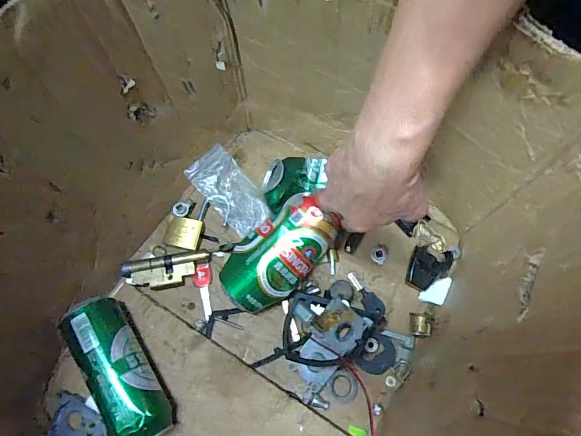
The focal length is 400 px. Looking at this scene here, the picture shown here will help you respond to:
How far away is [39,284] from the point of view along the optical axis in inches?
18.27

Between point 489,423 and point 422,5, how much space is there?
263 mm

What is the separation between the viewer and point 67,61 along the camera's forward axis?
34.0 cm

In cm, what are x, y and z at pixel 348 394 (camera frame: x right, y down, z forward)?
(6.8, 20.9, 47.1)

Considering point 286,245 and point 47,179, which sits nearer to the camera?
point 47,179

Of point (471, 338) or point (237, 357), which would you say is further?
point (237, 357)

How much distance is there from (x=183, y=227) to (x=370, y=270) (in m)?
0.258

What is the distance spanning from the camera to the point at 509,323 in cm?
30.3

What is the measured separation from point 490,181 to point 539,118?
10.9 cm

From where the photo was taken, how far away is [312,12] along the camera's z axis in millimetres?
358

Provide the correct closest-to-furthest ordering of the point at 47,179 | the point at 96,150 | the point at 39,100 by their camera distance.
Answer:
the point at 39,100, the point at 47,179, the point at 96,150

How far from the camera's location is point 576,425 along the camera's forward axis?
182 millimetres

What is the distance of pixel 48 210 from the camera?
40.0 centimetres

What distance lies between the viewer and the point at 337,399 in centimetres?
47.2

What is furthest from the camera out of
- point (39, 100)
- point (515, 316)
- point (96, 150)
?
point (96, 150)

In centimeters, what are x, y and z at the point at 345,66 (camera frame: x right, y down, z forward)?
(5.8, -15.9, 41.9)

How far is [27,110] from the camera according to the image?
33.1 cm

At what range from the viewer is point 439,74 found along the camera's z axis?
25.1cm

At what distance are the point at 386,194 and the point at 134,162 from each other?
31.9 cm

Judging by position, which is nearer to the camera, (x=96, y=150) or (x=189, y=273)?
(x=96, y=150)

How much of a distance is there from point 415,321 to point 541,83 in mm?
297

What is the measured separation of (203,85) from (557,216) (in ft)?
1.289

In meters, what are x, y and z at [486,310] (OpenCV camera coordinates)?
(0.178, 0.084, 0.363)
